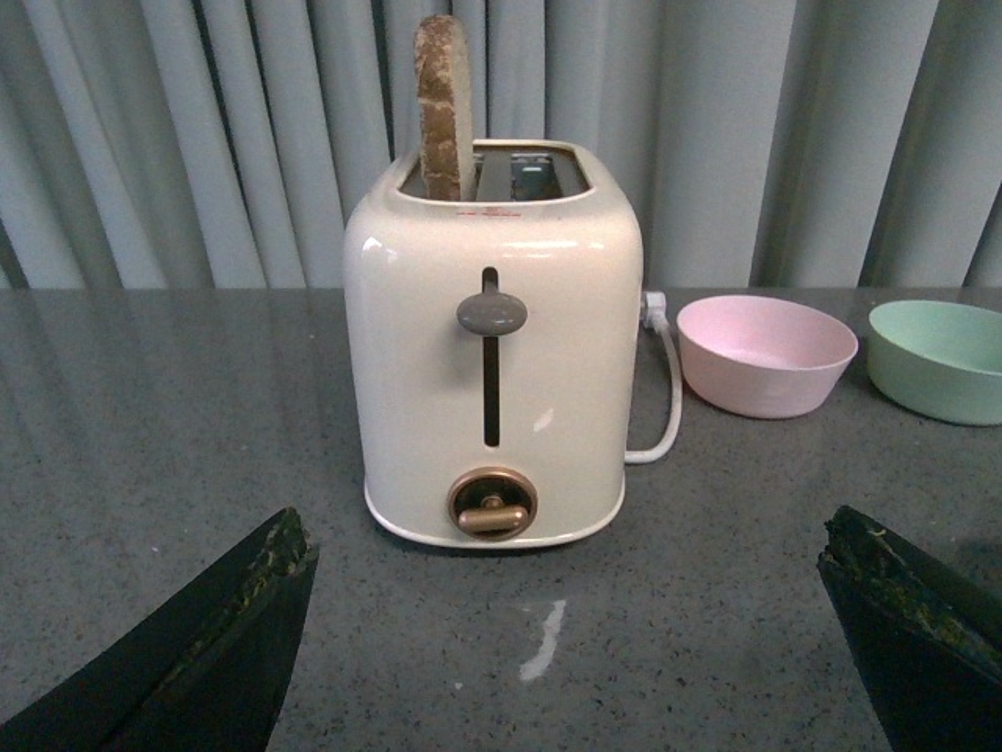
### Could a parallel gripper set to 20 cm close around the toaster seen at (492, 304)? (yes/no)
Yes.

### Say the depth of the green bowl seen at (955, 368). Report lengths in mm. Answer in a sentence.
From the lens, the green bowl seen at (955, 368) is about 380 mm away.

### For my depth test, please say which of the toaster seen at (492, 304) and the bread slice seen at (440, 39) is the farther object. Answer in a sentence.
Between the toaster seen at (492, 304) and the bread slice seen at (440, 39), the greater distance from the camera belongs to the bread slice.

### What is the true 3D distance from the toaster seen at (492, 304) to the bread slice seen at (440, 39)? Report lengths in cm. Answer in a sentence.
Going straight from the toaster seen at (492, 304) to the bread slice seen at (440, 39) covers 15 cm.

